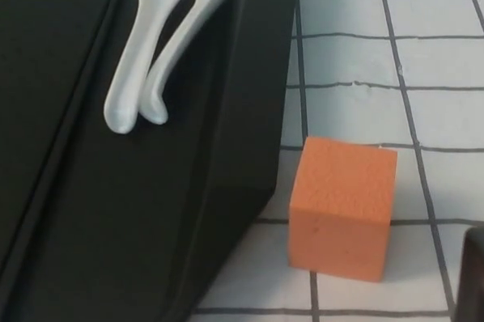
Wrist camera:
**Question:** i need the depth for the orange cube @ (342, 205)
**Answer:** 21.9 centimeters

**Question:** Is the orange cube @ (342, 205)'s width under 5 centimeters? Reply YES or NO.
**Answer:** YES

